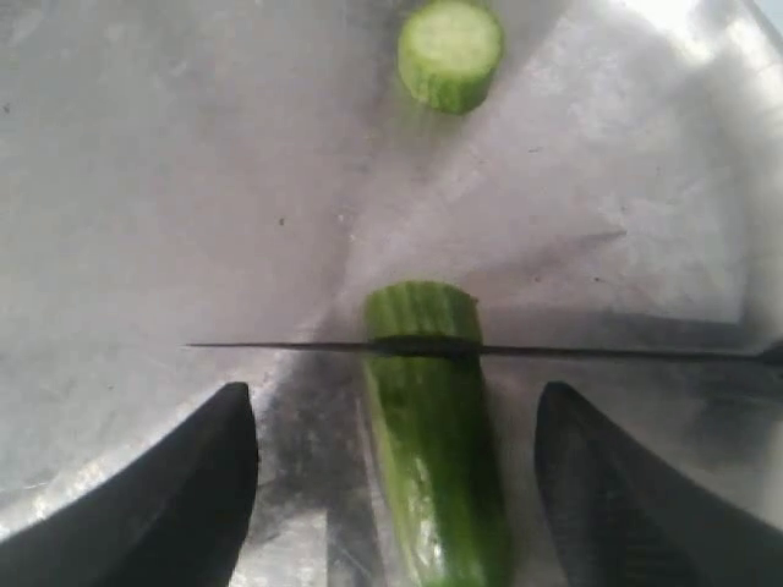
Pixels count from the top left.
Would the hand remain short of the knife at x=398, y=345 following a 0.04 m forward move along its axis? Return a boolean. False
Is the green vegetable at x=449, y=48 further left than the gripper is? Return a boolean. False
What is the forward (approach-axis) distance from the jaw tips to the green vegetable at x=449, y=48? 0.056 m or so.
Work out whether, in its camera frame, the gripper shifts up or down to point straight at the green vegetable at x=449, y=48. That's a move up.
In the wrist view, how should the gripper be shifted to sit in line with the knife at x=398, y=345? 0.000 m to the right and 0.009 m up to line up with the knife at x=398, y=345.
